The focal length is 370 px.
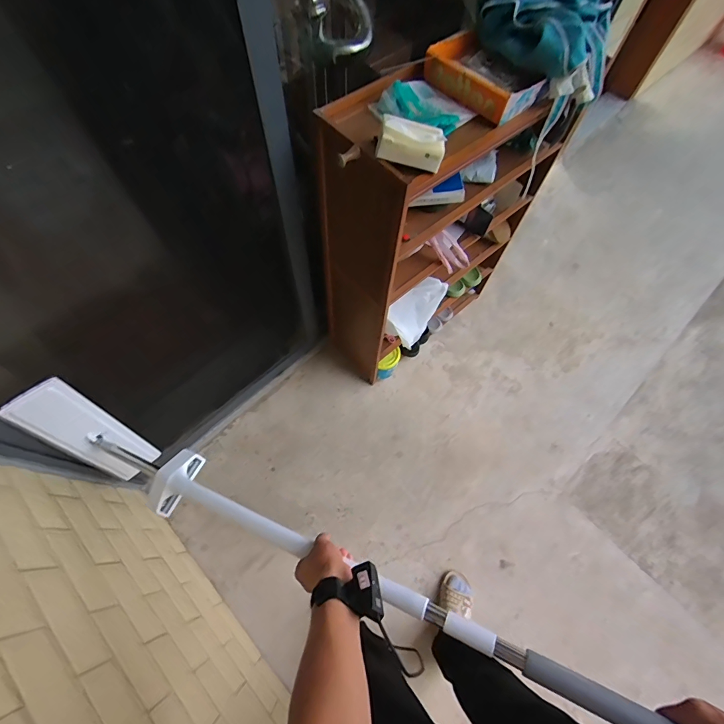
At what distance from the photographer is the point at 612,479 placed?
153.1 centimetres

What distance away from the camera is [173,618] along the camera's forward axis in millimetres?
920

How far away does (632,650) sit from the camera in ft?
3.752

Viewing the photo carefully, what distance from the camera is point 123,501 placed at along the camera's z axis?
3.826 ft

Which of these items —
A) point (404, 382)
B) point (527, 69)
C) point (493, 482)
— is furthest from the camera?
point (404, 382)

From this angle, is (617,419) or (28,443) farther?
(617,419)

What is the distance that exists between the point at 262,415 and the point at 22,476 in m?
0.749

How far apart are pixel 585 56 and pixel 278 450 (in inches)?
54.73

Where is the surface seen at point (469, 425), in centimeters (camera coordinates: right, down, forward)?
(43.7, 25.9, 152.3)

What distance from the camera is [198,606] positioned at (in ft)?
3.477

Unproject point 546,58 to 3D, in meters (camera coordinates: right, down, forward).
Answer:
(0.369, -0.607, 0.745)

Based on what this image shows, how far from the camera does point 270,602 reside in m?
1.269

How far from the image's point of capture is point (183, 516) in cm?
131.7

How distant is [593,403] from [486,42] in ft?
4.603

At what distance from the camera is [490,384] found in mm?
1575

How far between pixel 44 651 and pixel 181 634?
39.9cm

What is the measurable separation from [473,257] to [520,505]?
94.7cm

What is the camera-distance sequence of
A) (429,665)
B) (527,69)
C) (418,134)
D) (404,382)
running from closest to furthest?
(418,134)
(527,69)
(429,665)
(404,382)

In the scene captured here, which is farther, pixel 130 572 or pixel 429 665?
pixel 429 665

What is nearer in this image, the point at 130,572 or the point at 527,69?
the point at 527,69

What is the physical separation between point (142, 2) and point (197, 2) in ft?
0.751

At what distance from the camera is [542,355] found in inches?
66.36

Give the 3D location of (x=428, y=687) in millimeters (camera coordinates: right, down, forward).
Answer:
(196, 958, 1097)
